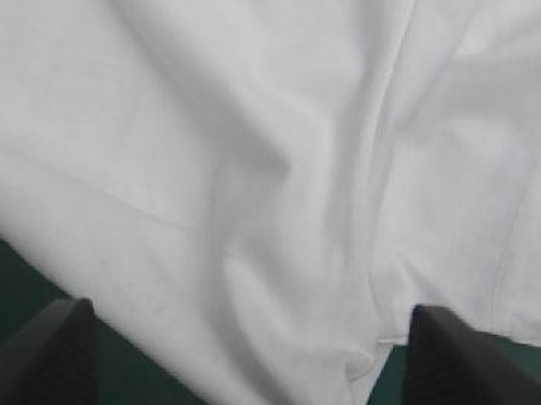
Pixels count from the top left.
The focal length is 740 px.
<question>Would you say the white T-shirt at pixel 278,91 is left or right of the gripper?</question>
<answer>Right</answer>
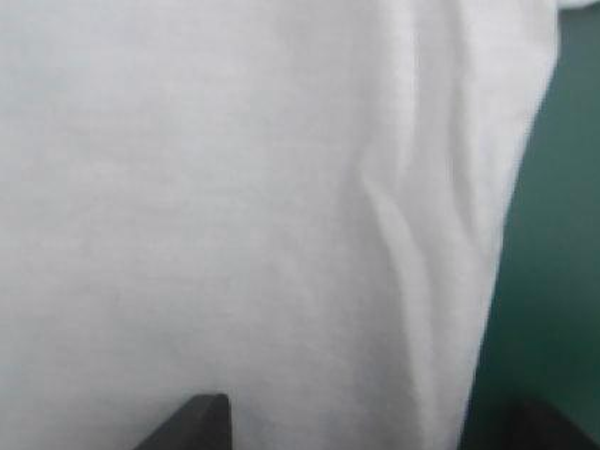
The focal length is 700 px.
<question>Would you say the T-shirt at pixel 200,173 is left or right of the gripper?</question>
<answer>Left</answer>
